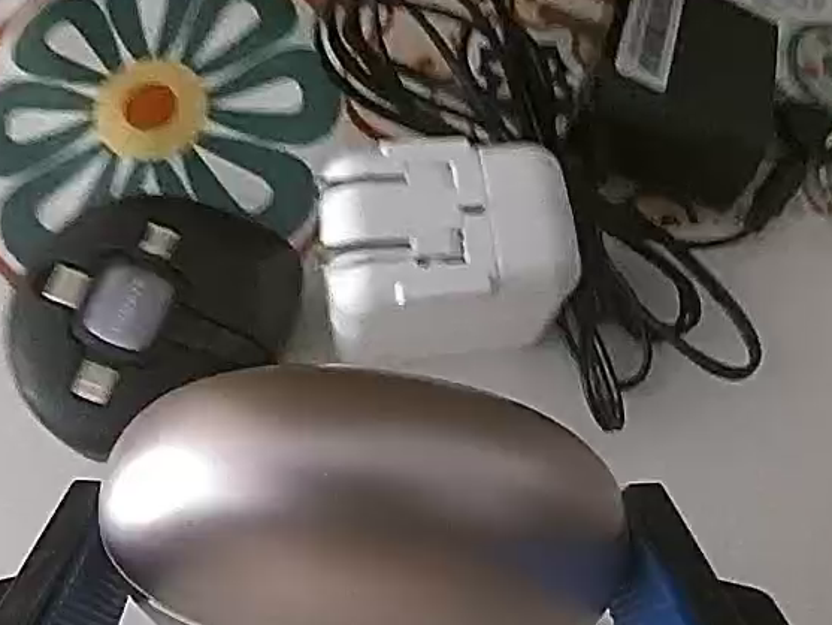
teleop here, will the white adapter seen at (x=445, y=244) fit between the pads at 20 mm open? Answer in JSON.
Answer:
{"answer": false}
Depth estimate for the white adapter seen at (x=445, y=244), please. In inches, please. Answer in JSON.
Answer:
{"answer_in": 6}
